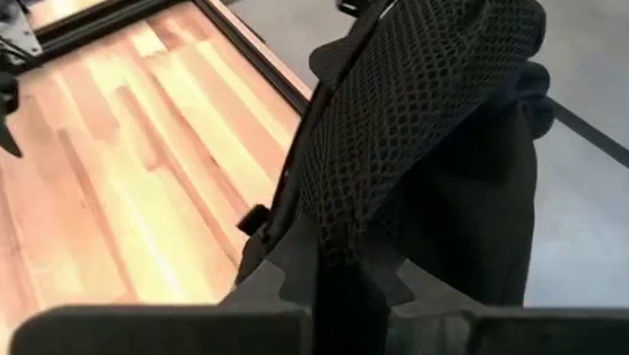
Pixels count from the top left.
I need to know: is point <237, 101> nearer the camera than point <287, 256> is? Answer yes or no. -> no
So is point <202, 283> further from the camera than 80cm, would you say? Answer yes or no. -> no
Q: distance between point <268, 133> and point <287, 256>? -> approximately 48.5cm
